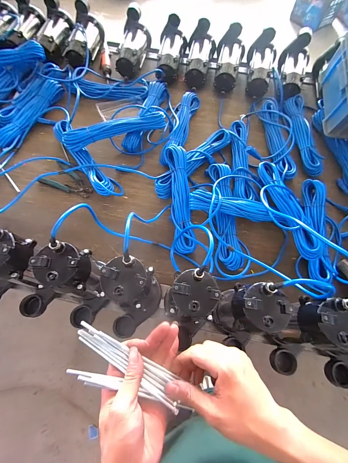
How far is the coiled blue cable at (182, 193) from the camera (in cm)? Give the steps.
Endpoints: (174, 145), (186, 255)
True span ≈ 33.8 cm
Span in pixels = √((186 − 174)² + (255 − 145)²) = 111 px
Focal length ≈ 220 px
Distance from the camera = focal length × true span ÷ span in pixels = 220 × 33.8 ÷ 111 = 67.0 cm
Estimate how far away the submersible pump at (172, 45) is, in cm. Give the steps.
Endpoints: (177, 15), (167, 85)
True span ≈ 30.0 cm
Span in pixels = √((177 − 167)² + (85 − 15)²) = 71 px
Distance from the camera = focal length × true span ÷ span in pixels = 220 × 30.0 ÷ 71 = 93.0 cm
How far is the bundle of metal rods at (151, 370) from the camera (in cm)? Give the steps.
Endpoints: (81, 322), (193, 411)
True span ≈ 17.9 cm
Span in pixels = √((193 − 81)² + (411 − 322)²) = 143 px
Distance from the camera = focal length × true span ÷ span in pixels = 220 × 17.9 ÷ 143 = 27.5 cm
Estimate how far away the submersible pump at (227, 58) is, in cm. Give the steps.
Endpoints: (233, 23), (227, 94)
True span ≈ 29.1 cm
Span in pixels = √((233 − 227)² + (94 − 23)²) = 71 px
Distance from the camera = focal length × true span ÷ span in pixels = 220 × 29.1 ÷ 71 = 90.2 cm
